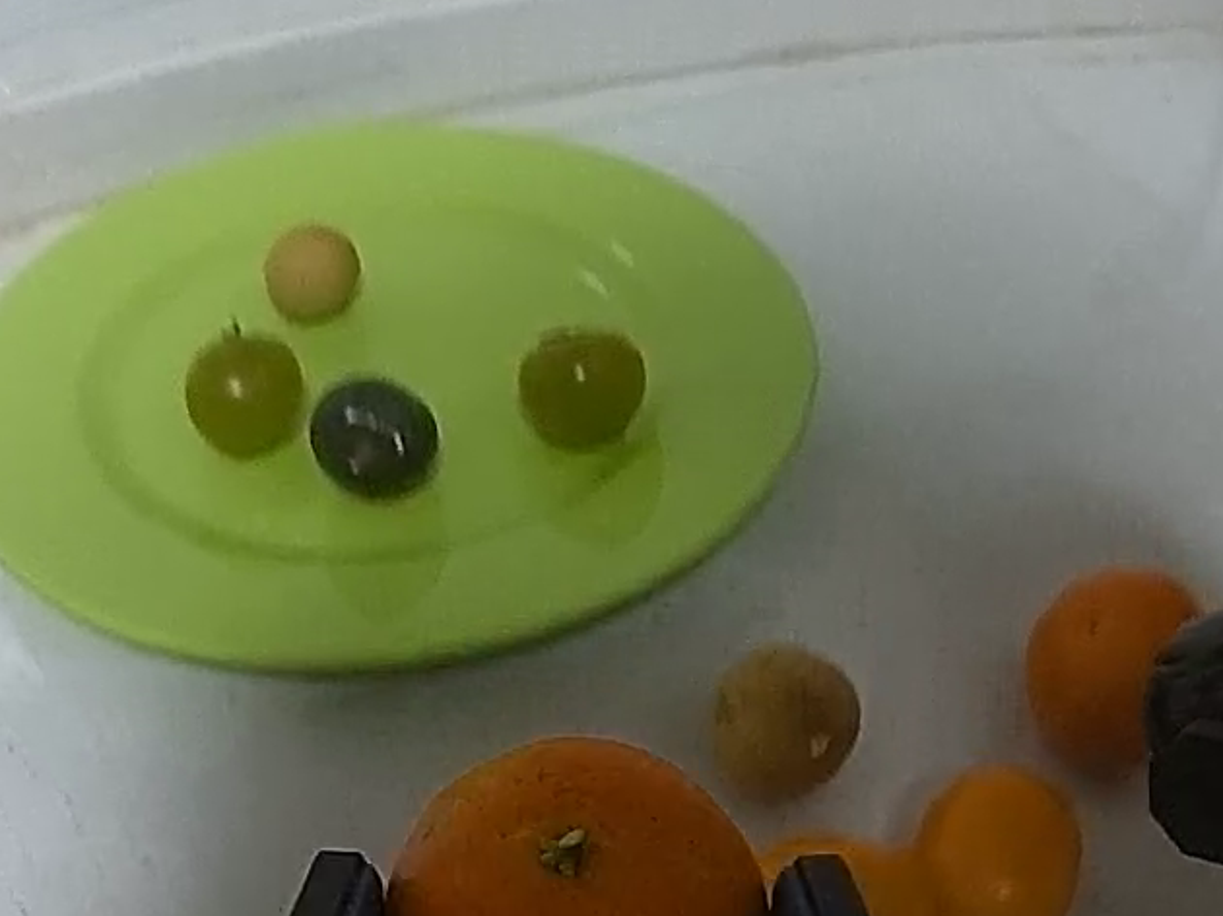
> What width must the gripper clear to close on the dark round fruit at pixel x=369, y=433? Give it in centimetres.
3 cm
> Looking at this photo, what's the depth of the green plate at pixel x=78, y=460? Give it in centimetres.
27 cm
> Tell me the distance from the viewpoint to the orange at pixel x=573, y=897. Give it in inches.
4 in
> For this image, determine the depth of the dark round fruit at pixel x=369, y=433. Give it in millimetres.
255 mm
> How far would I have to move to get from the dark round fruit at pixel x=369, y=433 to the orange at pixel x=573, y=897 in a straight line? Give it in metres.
0.17 m
